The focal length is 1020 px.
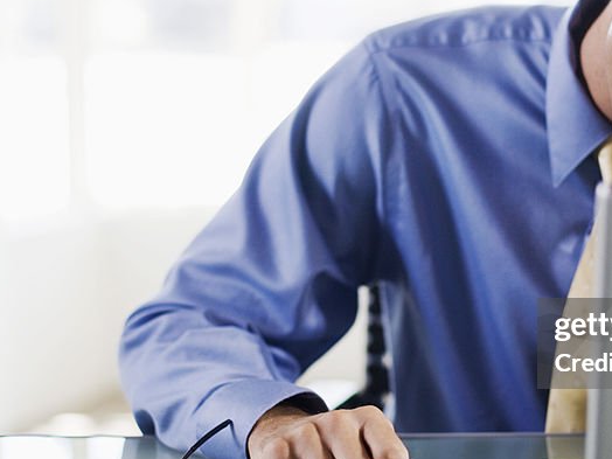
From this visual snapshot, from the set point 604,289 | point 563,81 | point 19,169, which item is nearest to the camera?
point 604,289

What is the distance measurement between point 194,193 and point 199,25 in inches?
27.7

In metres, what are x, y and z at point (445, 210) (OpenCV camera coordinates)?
(0.21, -0.03, 1.49)

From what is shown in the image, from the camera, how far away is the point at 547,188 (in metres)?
1.43

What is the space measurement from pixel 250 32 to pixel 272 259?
306 centimetres

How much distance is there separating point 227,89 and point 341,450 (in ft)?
11.8

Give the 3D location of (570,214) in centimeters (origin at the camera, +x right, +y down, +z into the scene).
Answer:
(38, -2, 143)

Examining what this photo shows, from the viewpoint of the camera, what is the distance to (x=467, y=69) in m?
1.49

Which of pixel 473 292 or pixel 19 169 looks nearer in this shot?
pixel 473 292

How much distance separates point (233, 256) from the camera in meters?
1.38

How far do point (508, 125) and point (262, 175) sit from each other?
365 millimetres

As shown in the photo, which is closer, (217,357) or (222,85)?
(217,357)

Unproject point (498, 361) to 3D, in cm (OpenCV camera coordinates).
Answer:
(28, 19, 148)

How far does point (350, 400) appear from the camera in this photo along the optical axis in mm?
1369

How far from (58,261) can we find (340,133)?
267cm

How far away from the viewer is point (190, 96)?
170 inches

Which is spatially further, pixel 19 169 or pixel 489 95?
pixel 19 169

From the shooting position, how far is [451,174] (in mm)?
1476

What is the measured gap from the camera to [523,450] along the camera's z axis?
1.00m

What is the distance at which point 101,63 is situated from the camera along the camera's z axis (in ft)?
13.9

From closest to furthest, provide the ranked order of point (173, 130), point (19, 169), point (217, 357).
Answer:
point (217, 357), point (19, 169), point (173, 130)

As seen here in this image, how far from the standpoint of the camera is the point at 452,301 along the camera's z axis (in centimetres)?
149

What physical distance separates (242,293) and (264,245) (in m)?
0.09
